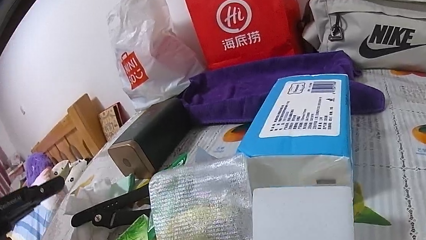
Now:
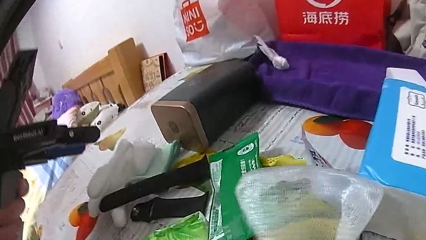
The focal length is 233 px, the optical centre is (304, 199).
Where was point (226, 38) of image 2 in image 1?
[163, 80]
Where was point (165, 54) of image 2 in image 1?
[118, 103]
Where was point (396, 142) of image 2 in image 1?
[265, 125]
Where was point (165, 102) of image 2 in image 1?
[116, 144]
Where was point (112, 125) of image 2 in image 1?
[82, 176]
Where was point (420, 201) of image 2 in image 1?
[281, 161]
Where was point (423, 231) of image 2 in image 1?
[303, 186]
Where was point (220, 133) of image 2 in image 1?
[164, 160]
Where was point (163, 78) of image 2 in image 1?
[120, 126]
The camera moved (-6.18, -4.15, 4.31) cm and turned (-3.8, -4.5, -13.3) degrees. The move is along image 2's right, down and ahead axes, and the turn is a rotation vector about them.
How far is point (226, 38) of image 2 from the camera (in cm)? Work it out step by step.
Same point in image 1: (163, 80)
Lens distortion: too large to triangulate
Depth by eye ≈ 39.0 cm
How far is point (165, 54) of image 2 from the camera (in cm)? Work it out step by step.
Same point in image 1: (118, 103)
Lens distortion: too large to triangulate
Depth by eye ≈ 65.1 cm
